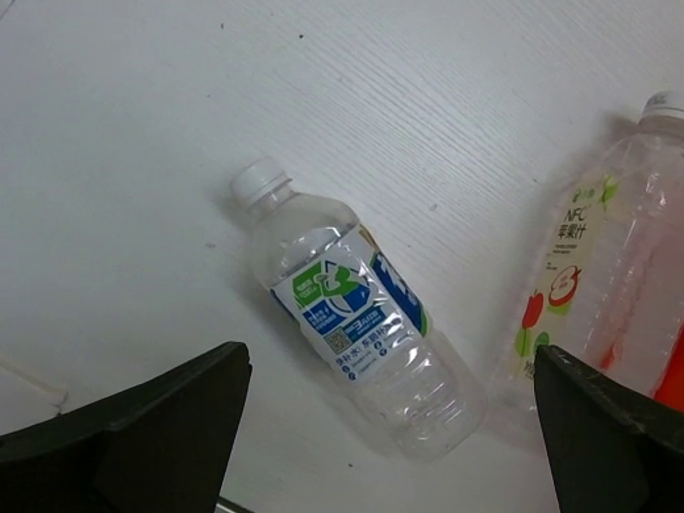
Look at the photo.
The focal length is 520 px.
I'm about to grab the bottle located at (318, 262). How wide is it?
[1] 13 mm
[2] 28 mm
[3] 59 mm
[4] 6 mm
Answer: 3
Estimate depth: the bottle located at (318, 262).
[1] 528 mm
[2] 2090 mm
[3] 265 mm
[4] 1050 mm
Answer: 3
